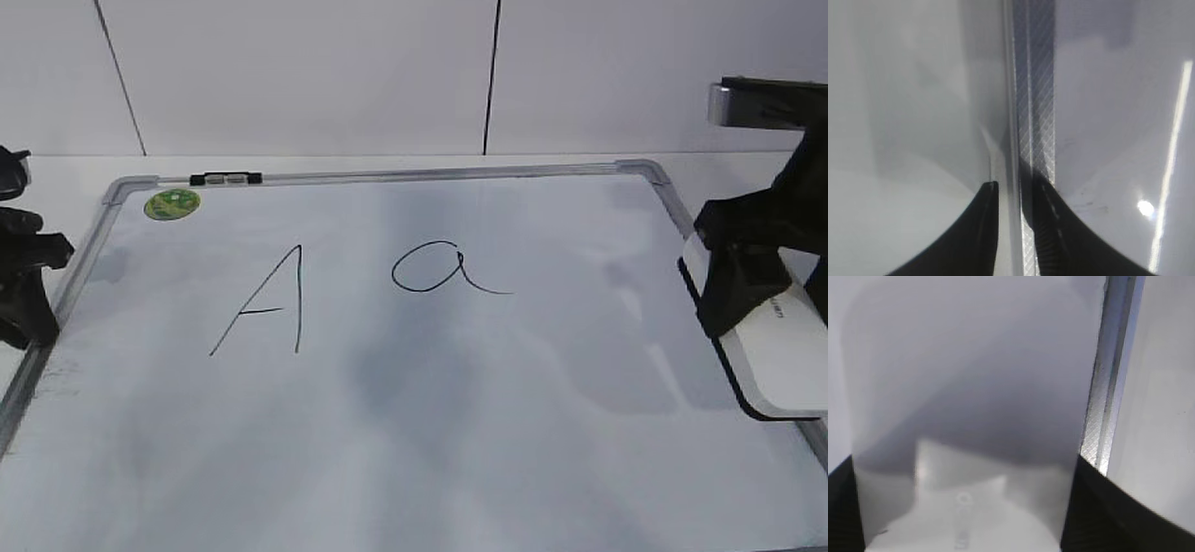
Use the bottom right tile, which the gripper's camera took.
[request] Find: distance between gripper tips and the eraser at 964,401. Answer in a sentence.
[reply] From the fingertips, the distance to the eraser at 964,401 comes to 0.032 m.
